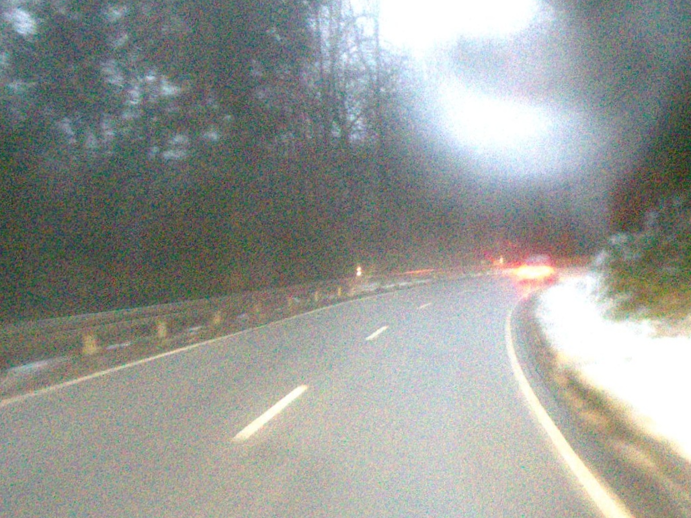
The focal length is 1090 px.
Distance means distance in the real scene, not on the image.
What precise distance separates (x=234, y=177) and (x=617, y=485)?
104 feet

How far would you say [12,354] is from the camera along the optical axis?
14031mm

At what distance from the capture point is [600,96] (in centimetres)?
4002

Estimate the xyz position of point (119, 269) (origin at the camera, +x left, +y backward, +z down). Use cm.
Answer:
(622, -3042, 28)

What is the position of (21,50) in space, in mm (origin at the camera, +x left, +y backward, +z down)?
(7404, -25445, -4562)

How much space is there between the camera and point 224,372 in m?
16.0

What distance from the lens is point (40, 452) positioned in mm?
9295

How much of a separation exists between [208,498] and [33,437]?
11.0 ft

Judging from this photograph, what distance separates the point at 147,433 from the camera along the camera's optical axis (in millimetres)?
10311

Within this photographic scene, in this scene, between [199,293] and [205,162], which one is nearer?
[199,293]

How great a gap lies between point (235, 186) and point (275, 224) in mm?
9642

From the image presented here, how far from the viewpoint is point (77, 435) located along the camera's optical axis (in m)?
10.3

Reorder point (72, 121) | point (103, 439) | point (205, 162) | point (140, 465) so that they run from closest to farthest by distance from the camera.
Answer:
point (140, 465) → point (103, 439) → point (72, 121) → point (205, 162)

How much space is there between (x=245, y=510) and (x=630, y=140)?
3432 centimetres

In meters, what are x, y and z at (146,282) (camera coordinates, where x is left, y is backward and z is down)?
(5.85, -32.61, 0.66)

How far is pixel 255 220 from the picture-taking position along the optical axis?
44665mm

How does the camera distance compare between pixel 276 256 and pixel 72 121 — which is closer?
pixel 72 121

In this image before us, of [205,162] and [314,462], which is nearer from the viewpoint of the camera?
[314,462]

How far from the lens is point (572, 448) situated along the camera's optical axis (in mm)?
9423

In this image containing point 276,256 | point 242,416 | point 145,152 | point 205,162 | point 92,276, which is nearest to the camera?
point 242,416

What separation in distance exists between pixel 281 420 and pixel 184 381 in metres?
3.95

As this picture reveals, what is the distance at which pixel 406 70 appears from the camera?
5907cm

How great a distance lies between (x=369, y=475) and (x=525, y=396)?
4.97m
